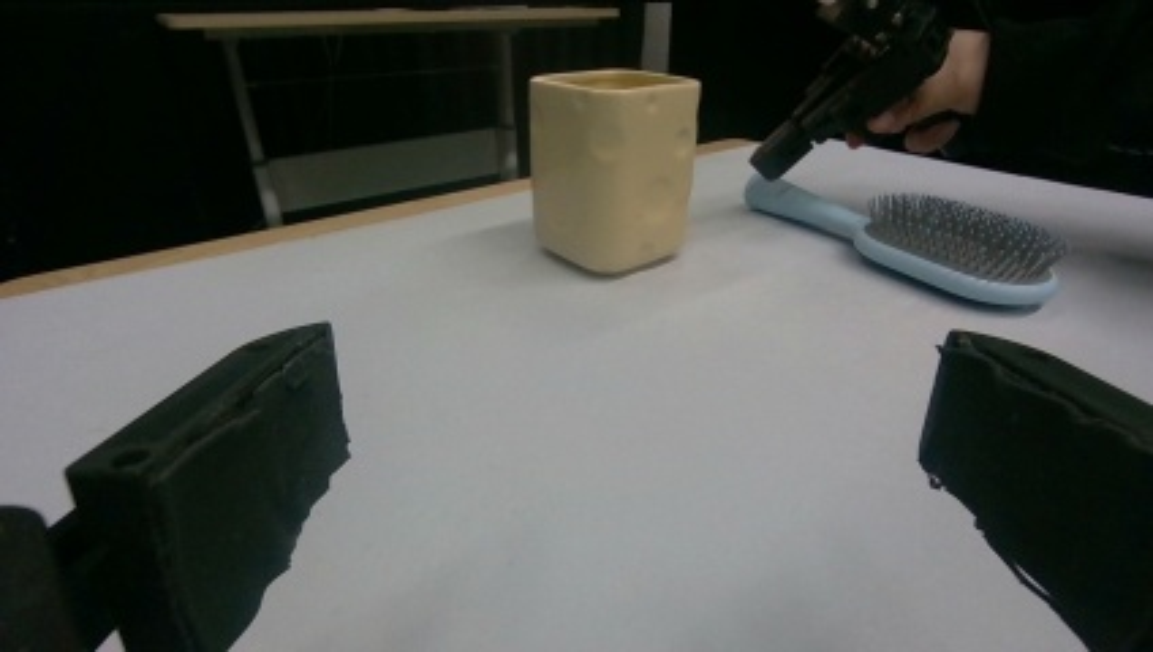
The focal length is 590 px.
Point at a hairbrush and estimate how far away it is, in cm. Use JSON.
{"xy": [983, 254], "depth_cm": 34.7}
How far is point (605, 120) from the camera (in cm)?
32.1
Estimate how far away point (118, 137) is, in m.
1.443
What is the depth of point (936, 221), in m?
0.384
